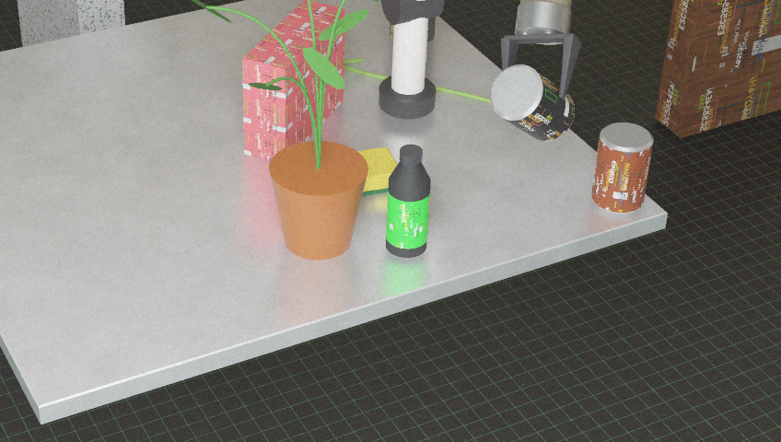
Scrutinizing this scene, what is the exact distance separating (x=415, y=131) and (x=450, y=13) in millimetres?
2372

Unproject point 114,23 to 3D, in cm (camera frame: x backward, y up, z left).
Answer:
(-332.5, 42.6, 59.5)

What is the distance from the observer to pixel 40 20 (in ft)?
11.717

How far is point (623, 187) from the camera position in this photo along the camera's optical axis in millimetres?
2128

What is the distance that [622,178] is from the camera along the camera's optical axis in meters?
2.120

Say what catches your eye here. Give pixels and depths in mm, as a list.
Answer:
- can [531,102]: 1942 mm

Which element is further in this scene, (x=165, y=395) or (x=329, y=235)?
(x=165, y=395)

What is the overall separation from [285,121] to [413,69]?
0.240 meters

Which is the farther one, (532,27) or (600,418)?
(600,418)

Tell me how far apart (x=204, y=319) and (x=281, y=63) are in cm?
41.1

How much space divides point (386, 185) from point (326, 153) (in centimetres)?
15.7

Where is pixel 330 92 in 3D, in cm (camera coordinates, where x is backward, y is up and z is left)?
(-231.7, 19.3, 9.1)

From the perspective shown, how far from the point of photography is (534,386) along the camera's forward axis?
128.87 inches

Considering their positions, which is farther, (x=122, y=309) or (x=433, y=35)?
(x=433, y=35)

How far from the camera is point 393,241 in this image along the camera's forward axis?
204.9 cm

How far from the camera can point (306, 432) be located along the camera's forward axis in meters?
3.132

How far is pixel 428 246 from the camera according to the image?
81.89 inches

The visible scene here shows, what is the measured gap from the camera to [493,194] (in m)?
2.186
